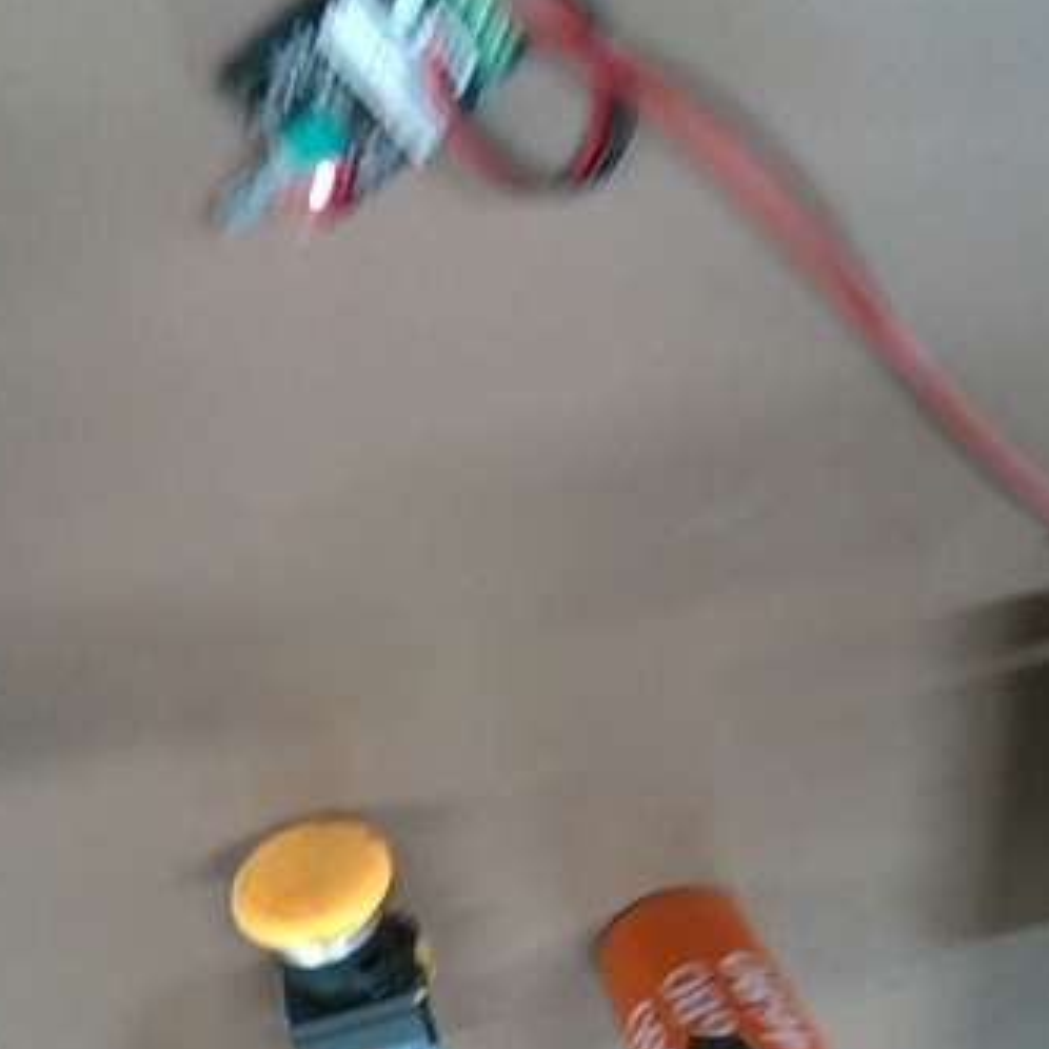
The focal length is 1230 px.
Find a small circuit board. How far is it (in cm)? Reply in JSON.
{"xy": [352, 86], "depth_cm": 22.7}
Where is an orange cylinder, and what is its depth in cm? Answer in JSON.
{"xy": [687, 971], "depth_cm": 31.2}
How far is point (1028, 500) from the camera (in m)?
0.303
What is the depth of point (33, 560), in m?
0.266
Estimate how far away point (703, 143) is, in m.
0.252
